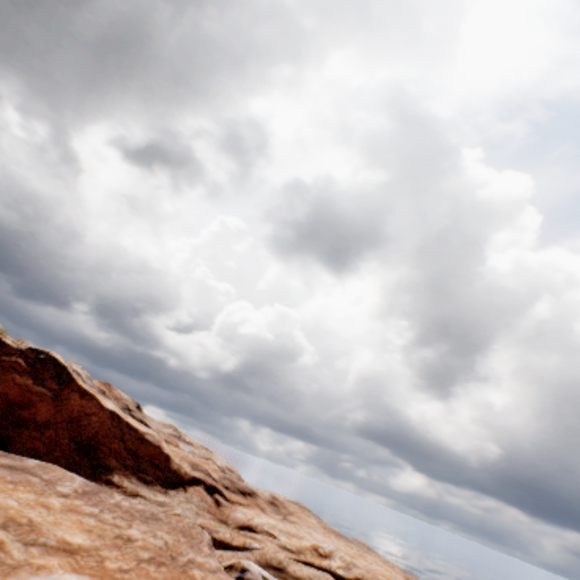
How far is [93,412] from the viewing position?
39553mm

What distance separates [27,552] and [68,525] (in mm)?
3003

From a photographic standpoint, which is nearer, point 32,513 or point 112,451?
point 32,513

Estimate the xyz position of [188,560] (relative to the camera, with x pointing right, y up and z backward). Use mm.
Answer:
(-4648, -12404, -21484)

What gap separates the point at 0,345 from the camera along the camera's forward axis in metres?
41.0

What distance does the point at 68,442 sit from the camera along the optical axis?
3693 centimetres

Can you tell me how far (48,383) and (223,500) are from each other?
61.8 feet

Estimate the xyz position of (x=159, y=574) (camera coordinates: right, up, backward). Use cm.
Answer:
(-546, -1201, -1958)

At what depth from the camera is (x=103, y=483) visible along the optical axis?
36388 mm

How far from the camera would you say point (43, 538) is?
1894 cm

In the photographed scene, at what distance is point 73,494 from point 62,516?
8.74ft

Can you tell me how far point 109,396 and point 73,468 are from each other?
821 inches

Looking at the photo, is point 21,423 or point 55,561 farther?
point 21,423

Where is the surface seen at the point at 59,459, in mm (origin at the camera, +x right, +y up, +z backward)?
(-17841, -13206, -35893)

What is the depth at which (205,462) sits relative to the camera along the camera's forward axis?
5055cm

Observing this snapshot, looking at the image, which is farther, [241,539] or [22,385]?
[22,385]

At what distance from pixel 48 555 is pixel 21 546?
3.72 ft

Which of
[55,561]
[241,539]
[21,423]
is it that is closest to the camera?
[55,561]

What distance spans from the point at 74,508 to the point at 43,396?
65.0ft

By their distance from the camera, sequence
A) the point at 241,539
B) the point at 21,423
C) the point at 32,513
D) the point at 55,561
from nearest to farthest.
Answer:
1. the point at 55,561
2. the point at 32,513
3. the point at 241,539
4. the point at 21,423

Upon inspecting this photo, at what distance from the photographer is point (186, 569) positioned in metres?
20.7

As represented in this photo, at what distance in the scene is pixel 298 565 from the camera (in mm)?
27144

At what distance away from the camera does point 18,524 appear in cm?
1918
